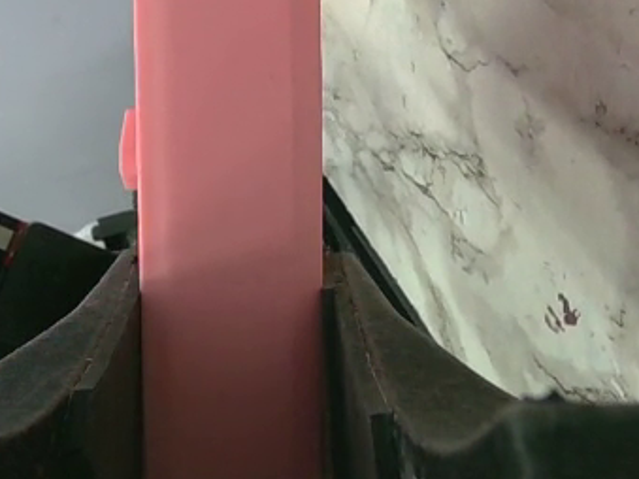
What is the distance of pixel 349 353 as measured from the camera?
94 millimetres

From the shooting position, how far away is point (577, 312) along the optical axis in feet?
0.705

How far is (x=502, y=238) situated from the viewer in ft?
0.821

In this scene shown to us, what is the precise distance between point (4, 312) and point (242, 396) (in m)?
0.210

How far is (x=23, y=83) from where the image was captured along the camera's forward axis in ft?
2.496

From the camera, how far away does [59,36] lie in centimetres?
74.6

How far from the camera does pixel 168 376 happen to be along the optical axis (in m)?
0.121

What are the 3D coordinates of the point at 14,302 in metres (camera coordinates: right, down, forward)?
(-0.125, 0.026, 0.300)

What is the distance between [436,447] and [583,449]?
1.4cm

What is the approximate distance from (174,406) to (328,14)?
0.299 m

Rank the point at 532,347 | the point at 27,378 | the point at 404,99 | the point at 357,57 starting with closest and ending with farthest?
the point at 27,378
the point at 532,347
the point at 404,99
the point at 357,57

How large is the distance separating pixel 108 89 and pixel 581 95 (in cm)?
68.9

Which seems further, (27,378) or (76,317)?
(76,317)

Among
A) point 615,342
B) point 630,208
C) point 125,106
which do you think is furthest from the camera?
point 125,106

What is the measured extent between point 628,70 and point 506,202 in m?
0.081

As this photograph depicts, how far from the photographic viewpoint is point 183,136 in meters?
0.113

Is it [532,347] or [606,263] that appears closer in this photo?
[606,263]

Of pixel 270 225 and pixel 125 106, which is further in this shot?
pixel 125 106

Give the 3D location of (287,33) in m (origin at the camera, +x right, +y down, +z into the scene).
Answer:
(-0.005, -0.032, 0.112)

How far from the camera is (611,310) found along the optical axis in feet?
0.646

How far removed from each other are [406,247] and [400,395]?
281 mm

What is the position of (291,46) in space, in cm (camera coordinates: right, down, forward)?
(-0.4, -3.0, 11.3)

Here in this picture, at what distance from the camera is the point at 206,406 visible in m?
0.122
